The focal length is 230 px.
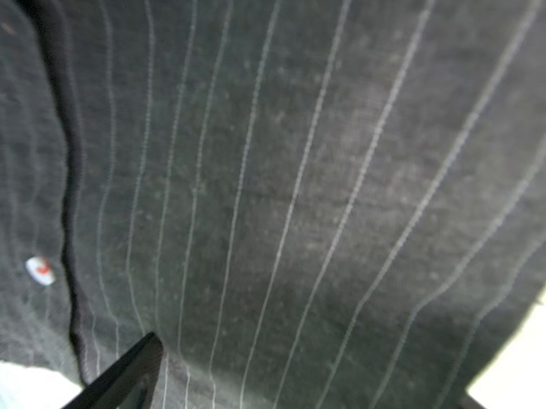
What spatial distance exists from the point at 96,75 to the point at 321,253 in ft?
0.268

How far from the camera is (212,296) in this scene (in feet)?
0.295

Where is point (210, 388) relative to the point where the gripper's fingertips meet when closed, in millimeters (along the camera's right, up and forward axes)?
(-28, -29, 14)

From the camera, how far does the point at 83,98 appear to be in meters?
0.069

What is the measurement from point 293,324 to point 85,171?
91 millimetres

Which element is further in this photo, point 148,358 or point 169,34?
point 148,358

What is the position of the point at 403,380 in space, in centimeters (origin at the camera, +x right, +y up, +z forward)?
(4.3, -5.4, 7.4)

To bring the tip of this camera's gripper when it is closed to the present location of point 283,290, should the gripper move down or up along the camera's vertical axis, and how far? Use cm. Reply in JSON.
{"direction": "up", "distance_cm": 2.5}

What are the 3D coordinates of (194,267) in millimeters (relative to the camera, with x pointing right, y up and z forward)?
(-31, -23, 89)

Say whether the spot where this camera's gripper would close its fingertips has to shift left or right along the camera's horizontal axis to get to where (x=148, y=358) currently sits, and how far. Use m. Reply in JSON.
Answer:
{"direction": "left", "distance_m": 0.042}

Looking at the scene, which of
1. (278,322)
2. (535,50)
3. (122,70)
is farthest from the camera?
(278,322)

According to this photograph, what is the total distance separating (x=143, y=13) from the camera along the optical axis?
5.7 centimetres

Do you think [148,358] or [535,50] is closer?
[535,50]

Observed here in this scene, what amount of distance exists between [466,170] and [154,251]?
103 mm

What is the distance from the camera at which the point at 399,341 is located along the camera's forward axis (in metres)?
0.072

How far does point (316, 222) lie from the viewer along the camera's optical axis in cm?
6.7

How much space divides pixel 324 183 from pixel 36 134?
0.096 metres

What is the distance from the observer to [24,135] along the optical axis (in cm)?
7.8

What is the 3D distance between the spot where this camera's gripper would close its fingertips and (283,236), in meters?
0.048

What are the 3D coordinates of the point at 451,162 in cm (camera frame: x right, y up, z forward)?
(3.9, 0.8, 5.1)

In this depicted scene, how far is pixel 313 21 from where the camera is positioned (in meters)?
0.049

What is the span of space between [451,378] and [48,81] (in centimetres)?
14.8

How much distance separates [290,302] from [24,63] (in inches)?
4.23

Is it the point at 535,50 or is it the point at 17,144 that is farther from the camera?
the point at 17,144

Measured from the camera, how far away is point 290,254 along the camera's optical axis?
0.074 meters

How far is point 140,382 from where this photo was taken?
7.5 cm

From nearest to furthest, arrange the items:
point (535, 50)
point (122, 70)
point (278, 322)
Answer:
point (535, 50) < point (122, 70) < point (278, 322)
